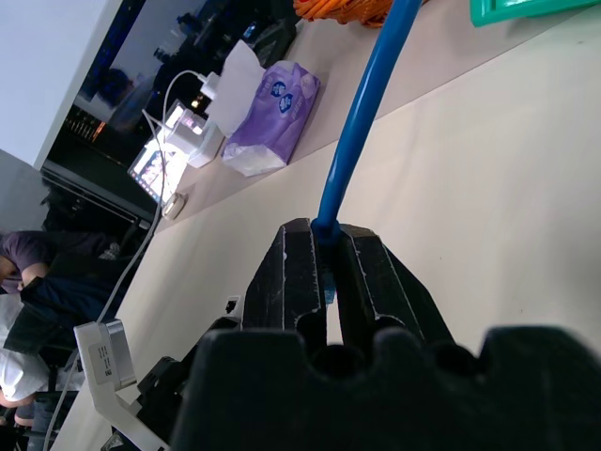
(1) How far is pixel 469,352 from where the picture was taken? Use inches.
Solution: approx. 2.5 in
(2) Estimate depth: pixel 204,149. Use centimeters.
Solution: approx. 67.3 cm
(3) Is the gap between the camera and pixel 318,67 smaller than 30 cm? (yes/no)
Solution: no
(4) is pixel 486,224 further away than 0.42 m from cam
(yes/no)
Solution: no
